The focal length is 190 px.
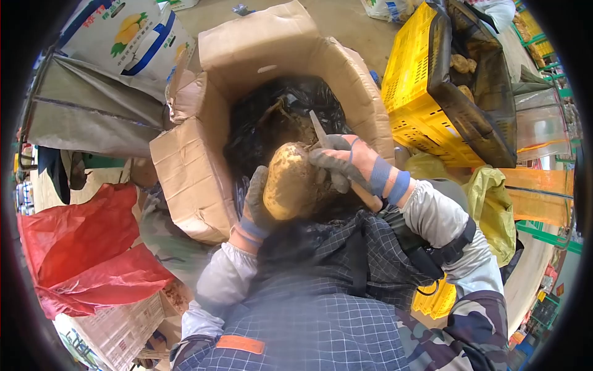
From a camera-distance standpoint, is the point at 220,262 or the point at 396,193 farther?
the point at 220,262

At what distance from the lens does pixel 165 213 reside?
0.37 meters

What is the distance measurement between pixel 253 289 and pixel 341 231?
0.705 ft

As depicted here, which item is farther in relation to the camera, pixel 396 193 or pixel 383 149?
pixel 383 149

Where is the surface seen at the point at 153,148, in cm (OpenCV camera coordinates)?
(-33.2, -9.3, 32.9)

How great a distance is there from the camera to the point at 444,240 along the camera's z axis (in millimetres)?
210

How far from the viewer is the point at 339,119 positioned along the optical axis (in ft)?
1.66

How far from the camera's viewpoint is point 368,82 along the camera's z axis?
1.159 ft

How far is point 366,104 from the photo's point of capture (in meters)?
0.39

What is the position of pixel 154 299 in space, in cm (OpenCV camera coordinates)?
(-86.4, 65.4, 73.6)

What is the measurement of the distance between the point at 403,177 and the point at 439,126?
0.39m

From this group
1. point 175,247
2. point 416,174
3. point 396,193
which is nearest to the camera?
point 396,193

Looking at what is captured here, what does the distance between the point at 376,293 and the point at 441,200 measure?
8.67 inches

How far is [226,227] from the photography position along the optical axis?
353 mm

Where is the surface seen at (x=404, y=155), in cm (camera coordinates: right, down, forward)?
(44.3, -14.3, 71.4)

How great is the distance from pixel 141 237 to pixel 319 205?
49.7 centimetres

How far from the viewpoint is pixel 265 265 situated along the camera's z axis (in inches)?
15.15

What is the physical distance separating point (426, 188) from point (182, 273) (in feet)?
1.74

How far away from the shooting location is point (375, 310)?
207mm

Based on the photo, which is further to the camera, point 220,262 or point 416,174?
point 416,174

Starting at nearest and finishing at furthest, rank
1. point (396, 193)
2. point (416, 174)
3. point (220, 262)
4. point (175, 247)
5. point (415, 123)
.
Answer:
point (396, 193)
point (220, 262)
point (175, 247)
point (415, 123)
point (416, 174)

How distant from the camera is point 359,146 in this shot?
257 mm

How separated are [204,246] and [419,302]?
964 millimetres
